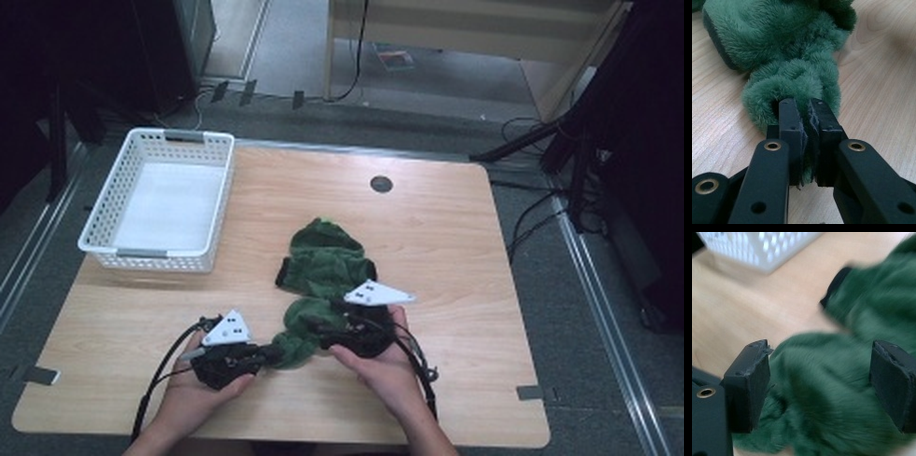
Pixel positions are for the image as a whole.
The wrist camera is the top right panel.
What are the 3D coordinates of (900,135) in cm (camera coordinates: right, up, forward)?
(6.7, -1.7, 14.9)

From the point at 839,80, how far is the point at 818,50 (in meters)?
0.036

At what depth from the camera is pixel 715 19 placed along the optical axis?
4.21 inches

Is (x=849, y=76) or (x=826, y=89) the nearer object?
(x=826, y=89)

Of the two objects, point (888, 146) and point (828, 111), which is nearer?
point (828, 111)

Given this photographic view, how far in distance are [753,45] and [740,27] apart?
12mm

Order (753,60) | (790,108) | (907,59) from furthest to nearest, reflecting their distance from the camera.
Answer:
(907,59) → (753,60) → (790,108)

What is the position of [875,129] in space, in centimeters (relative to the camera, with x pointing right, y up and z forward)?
(4.8, -1.2, 14.4)

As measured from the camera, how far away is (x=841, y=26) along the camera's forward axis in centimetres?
15.3

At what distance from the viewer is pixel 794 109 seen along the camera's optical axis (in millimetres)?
90

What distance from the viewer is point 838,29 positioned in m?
0.149

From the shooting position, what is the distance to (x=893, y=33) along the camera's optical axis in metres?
0.226

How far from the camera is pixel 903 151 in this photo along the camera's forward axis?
14.2cm

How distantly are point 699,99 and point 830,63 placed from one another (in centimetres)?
8.1

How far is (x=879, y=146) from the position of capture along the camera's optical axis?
0.137 metres

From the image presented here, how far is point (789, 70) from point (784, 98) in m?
0.022

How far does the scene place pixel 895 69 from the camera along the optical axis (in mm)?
190

